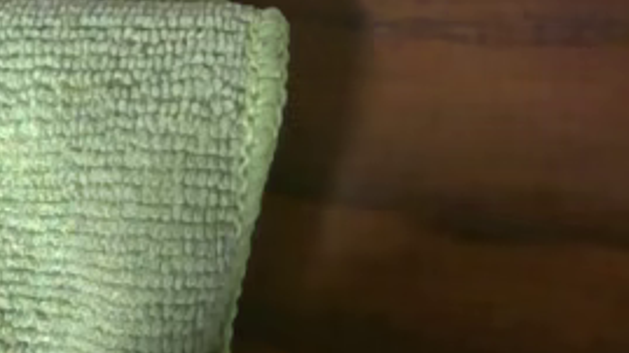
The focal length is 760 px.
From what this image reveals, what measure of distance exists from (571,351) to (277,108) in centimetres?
4.8

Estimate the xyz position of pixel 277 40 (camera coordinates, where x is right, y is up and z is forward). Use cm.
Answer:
(-0.5, 1.8, 10.0)

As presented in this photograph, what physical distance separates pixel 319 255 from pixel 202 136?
0.025 m

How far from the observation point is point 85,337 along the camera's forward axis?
0.300 feet

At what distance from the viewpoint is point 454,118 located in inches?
4.31

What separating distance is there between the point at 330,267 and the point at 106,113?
0.037m

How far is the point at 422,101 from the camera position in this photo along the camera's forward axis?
0.110 m

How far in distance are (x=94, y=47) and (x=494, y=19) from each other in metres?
0.054

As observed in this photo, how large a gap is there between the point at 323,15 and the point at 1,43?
0.152ft

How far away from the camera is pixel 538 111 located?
4.30 inches

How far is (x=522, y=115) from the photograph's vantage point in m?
0.109

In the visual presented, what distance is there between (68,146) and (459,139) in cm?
5.3

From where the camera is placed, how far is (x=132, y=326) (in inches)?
3.58

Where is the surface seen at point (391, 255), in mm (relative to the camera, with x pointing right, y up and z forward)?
(10, -11, 107)

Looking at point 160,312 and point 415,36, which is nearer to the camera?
point 160,312

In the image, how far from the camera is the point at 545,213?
10.7cm

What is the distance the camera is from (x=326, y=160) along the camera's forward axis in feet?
0.360

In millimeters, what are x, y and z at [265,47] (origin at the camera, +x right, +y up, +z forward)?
(-7, 16, 98)

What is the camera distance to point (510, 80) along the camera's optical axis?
110mm
